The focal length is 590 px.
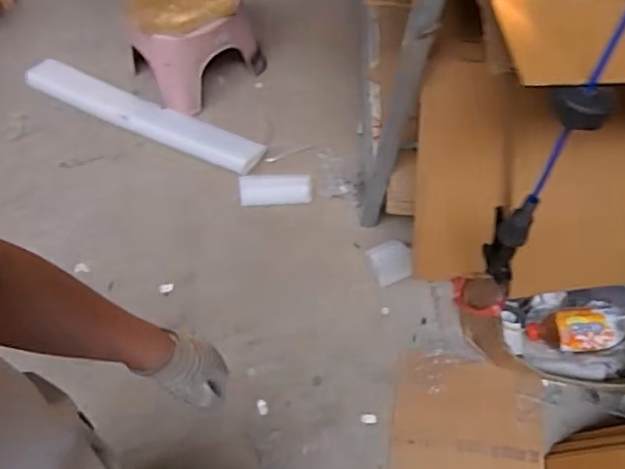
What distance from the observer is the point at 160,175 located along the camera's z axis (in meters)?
1.656

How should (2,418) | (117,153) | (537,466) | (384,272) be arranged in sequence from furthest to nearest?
(117,153) > (384,272) > (537,466) > (2,418)

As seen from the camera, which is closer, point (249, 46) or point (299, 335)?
point (299, 335)

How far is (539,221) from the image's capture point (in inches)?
43.64

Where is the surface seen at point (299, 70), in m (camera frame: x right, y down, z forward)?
(-0.040, -0.496, 1.765)

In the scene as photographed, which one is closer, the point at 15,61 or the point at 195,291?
the point at 195,291

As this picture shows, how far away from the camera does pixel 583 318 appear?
126.2 cm

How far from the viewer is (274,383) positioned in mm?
1431

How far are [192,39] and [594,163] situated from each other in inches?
39.89

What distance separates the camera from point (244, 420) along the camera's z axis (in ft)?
4.531

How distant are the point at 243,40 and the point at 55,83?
0.548m

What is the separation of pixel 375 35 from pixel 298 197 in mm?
525

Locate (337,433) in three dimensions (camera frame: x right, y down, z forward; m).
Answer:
(0.058, 0.452, 1.373)

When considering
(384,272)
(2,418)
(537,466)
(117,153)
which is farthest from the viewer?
(117,153)

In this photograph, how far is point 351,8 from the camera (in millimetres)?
1843

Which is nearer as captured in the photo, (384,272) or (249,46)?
(384,272)

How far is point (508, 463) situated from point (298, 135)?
1006 mm

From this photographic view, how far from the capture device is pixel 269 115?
174.0cm

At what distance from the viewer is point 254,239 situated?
1576 millimetres

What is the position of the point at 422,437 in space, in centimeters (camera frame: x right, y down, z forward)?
(25.4, 46.5, 136.9)

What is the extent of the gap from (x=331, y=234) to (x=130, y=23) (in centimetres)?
76.5

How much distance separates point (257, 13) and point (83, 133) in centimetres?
64.6

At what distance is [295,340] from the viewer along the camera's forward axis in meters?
1.475
